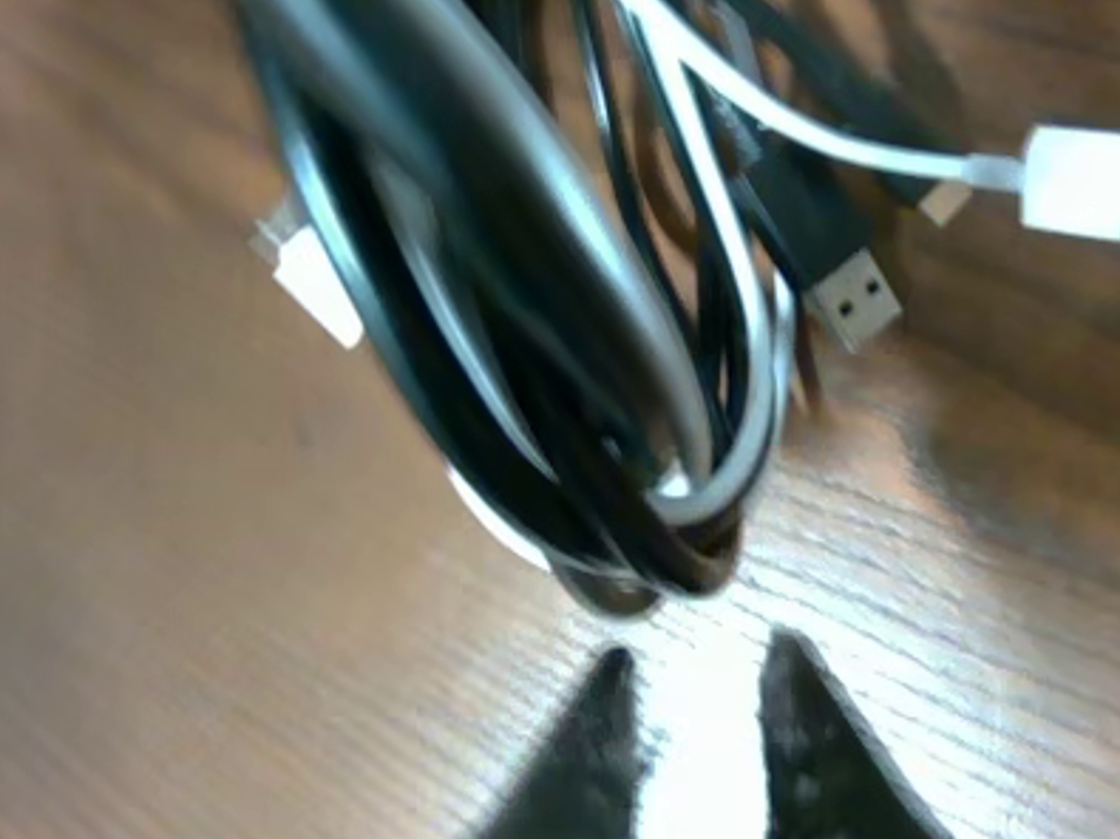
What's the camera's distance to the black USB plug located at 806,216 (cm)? 13.6 cm
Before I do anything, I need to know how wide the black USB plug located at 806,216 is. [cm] 1.6 cm
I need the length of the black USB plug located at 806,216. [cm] 3.4 cm
